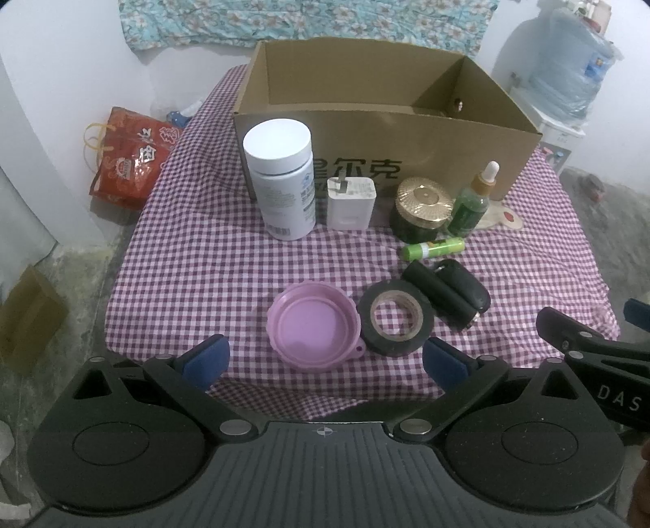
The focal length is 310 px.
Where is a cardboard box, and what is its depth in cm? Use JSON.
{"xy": [371, 129], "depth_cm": 24.2}
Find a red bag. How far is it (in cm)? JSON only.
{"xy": [136, 145], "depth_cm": 65.5}
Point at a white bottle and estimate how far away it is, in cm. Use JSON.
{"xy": [276, 145], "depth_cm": 20.7}
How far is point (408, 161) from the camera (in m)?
0.28
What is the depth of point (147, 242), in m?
0.29
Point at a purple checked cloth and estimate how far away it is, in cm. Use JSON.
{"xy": [204, 270], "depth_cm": 27.3}
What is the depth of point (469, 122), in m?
0.23
